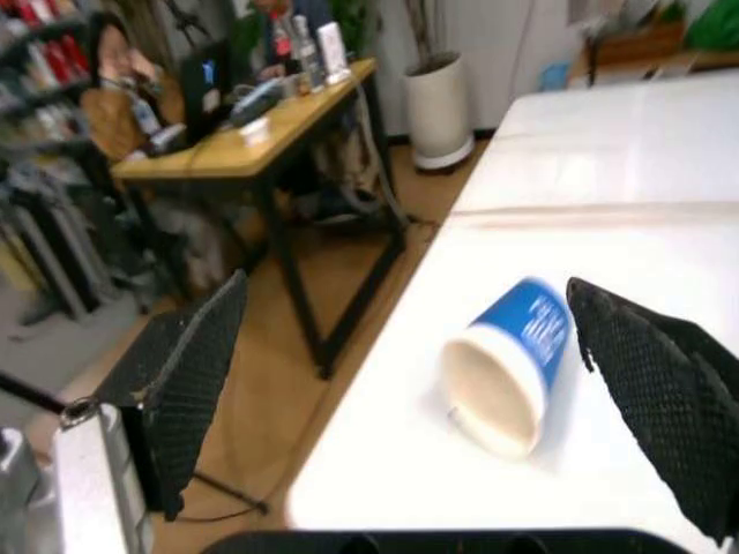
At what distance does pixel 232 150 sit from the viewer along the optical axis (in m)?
1.311

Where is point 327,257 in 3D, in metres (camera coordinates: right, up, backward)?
(-0.235, 0.071, -2.177)

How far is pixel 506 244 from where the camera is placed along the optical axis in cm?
49.5

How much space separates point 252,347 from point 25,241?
4.905ft

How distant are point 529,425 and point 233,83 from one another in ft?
5.763

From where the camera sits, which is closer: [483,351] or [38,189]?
[483,351]

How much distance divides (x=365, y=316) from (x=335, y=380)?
299 millimetres

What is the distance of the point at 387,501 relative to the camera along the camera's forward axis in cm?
31.5

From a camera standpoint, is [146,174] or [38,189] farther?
[38,189]

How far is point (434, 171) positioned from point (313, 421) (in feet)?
5.199

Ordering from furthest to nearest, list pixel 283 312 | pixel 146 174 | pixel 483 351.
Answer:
pixel 283 312
pixel 146 174
pixel 483 351

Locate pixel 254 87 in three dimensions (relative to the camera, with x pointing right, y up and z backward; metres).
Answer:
(-0.538, 0.666, -1.769)

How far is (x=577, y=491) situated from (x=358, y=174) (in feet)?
7.098

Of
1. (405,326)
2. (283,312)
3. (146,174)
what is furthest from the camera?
(283,312)

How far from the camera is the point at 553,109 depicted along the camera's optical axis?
2.388 ft

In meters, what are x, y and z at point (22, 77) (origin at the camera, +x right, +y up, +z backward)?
(-2.055, 0.869, -2.194)

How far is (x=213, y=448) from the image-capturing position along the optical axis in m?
1.459

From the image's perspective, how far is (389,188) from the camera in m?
1.817

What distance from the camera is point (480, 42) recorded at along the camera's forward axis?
2.339 metres

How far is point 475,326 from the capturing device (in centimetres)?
30.7

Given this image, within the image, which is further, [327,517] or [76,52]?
[76,52]

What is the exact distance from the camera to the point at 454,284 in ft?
1.547

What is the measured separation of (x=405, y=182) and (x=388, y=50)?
78.7 centimetres
